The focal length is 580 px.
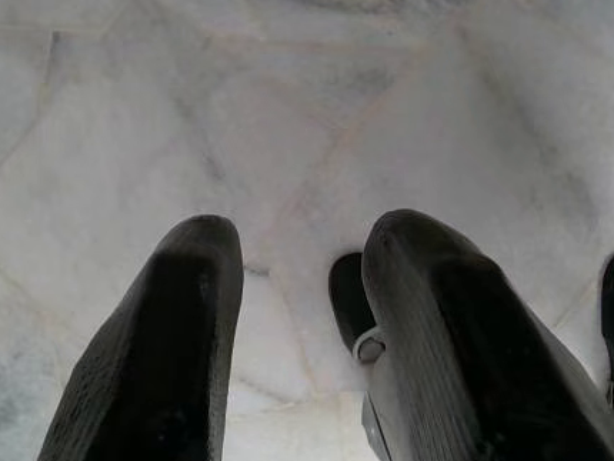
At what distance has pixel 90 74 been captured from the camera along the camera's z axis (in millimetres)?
700

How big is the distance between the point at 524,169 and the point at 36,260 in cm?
58.8

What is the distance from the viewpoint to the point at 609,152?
667mm

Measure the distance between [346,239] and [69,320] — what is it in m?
0.347

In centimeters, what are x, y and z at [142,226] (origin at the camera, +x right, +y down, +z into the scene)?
(-19.8, -0.5, 69.0)

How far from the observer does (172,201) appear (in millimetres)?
688

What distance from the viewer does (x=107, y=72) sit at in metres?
0.698

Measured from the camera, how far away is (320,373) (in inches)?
26.47

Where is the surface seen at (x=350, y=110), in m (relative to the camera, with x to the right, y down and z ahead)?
(0.051, -0.140, 0.678)

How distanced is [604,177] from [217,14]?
484 millimetres

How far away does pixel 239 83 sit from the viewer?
68.6cm

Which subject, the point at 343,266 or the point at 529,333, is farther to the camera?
the point at 343,266

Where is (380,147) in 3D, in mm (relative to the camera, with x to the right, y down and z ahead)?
(84, -96, 675)

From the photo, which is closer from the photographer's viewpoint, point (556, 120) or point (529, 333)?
point (529, 333)

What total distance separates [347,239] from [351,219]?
0.077 ft

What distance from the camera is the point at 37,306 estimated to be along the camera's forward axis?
0.695m

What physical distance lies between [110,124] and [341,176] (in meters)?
0.290

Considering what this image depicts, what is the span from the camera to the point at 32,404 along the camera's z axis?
0.693 m

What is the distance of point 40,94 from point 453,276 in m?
0.745

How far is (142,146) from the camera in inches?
27.25
